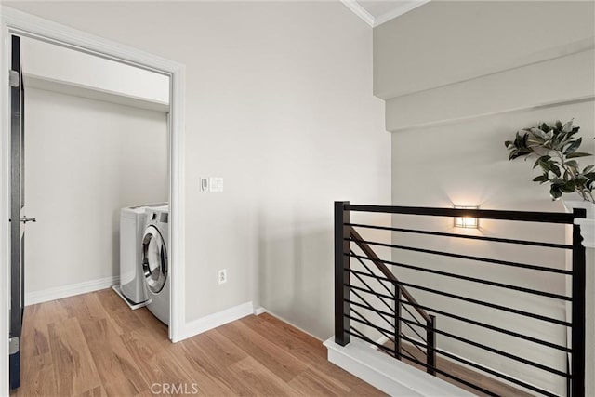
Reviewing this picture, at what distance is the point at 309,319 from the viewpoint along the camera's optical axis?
296cm

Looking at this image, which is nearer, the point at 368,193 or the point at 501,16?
the point at 501,16

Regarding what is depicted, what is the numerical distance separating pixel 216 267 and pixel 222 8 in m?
1.91

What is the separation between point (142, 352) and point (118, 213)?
6.74 ft

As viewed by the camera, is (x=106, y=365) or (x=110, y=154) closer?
(x=106, y=365)

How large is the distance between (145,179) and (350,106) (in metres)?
2.60

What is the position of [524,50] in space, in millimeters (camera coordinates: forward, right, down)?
(2682, 2016, -1311)

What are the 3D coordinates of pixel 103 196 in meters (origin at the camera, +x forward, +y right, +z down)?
(3.35, -2.15, -0.02)

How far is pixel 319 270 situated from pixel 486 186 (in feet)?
6.78

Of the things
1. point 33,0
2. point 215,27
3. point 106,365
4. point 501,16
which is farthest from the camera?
point 501,16

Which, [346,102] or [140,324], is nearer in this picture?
[140,324]

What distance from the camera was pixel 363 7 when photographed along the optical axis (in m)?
3.39

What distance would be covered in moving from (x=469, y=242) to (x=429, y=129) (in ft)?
4.70

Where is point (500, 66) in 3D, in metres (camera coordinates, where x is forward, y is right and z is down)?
(2.89, 1.94, -1.26)

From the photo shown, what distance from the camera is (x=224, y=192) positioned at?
89.2 inches

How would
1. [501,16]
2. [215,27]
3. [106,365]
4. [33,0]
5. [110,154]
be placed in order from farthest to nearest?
[110,154] > [501,16] > [215,27] > [106,365] > [33,0]

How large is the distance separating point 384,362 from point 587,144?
2.79m

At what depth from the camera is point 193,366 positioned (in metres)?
1.77

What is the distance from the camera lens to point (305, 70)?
2832 mm

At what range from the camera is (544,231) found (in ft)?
9.90

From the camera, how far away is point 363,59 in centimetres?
355

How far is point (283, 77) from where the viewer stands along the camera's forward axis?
264 centimetres

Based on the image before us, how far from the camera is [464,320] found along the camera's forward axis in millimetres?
1472
